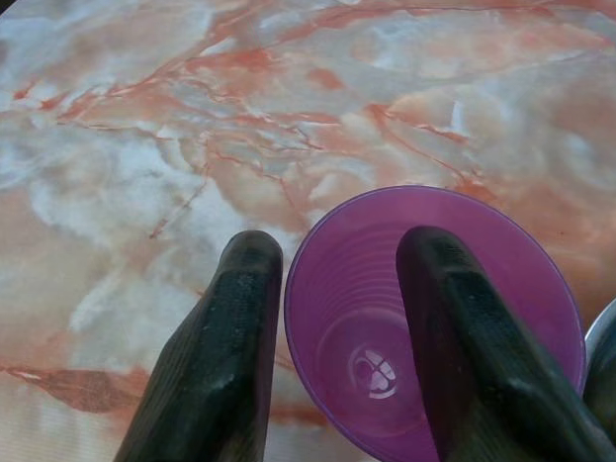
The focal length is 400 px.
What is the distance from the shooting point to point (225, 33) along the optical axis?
30.2 cm

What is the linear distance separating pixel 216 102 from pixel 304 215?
10.5cm

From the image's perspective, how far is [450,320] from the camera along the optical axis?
0.07 meters

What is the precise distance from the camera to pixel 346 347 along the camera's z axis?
0.15 meters

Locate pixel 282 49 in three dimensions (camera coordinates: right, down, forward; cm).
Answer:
(-1.9, -13.1, 29.1)

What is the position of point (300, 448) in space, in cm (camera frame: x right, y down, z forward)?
(-0.3, 8.3, 15.3)

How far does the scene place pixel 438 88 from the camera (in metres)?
0.27

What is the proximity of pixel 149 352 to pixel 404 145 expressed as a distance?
0.577ft

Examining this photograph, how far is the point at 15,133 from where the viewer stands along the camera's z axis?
0.798 feet

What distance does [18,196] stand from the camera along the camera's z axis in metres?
0.22

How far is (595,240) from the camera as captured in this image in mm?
205

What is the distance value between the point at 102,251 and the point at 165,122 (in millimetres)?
93

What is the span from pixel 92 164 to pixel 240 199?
3.54 inches

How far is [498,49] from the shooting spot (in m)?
0.30

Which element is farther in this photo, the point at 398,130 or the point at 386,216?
the point at 398,130

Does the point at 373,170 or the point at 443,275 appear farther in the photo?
the point at 373,170

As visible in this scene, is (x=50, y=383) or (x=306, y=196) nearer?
(x=50, y=383)

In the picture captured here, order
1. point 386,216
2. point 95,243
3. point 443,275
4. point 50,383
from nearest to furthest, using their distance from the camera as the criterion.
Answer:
point 443,275, point 386,216, point 50,383, point 95,243

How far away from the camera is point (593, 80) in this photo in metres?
0.28

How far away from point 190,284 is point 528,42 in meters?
0.30

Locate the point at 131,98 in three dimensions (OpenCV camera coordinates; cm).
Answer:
(-11.4, -8.5, 26.0)

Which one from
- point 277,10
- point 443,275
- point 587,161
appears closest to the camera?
point 443,275

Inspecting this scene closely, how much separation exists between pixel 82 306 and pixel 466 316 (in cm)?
17.6
